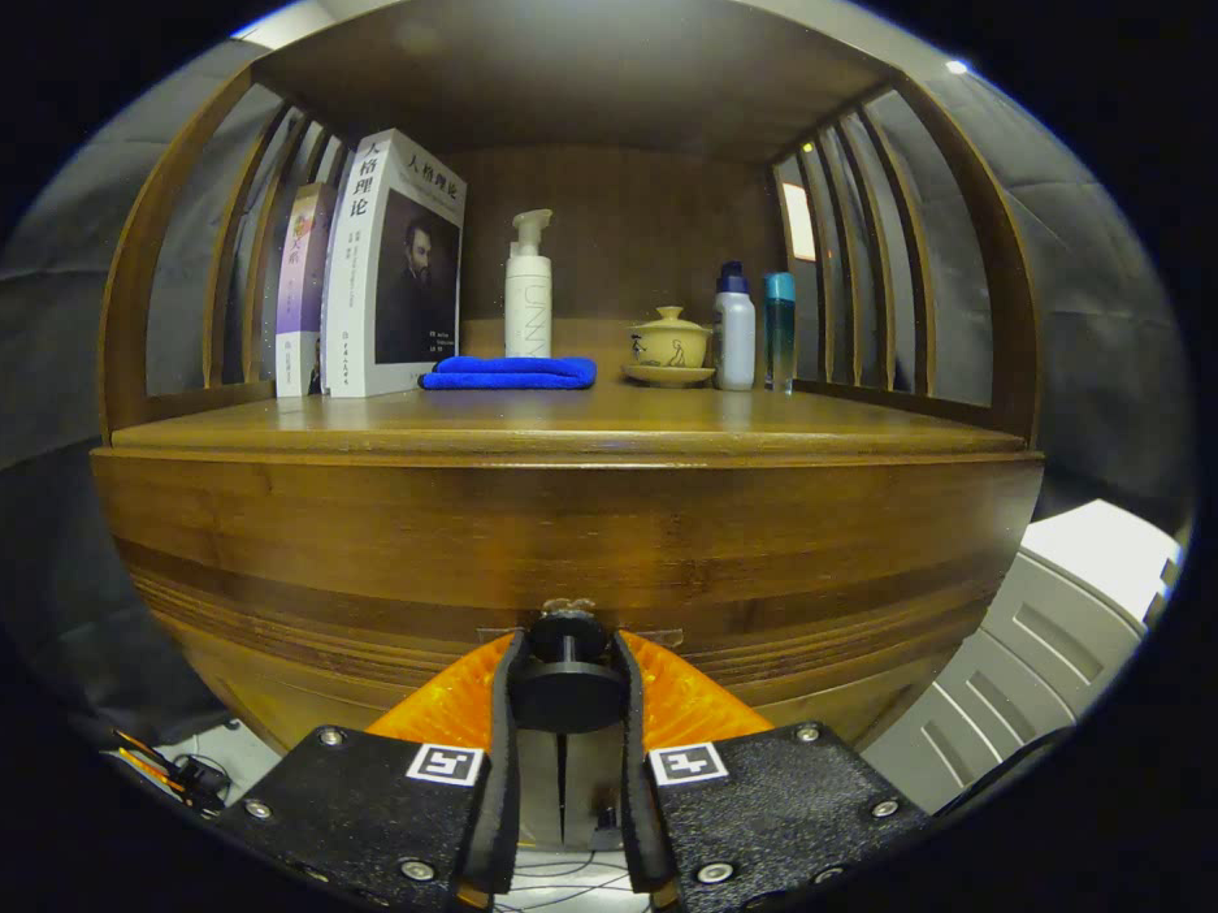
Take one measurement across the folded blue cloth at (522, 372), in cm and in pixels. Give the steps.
Physical size ≈ 13.8 cm
Edge pixels: (426, 374), (595, 372)
Apparent size = sqrt((595 - 426)^2 + (374 - 372)^2) = 169 px
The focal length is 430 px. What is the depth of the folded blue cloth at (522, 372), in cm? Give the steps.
Distance = focal length * physical size / apparent size = 430 * 13.8 / 169 = 35.1 cm
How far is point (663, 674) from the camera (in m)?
0.110
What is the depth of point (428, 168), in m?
0.286
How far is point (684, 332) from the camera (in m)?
0.345
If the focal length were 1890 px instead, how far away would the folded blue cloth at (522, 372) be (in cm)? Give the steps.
Distance = focal length * physical size / apparent size = 1890 * 13.8 / 169 = 154.3 cm
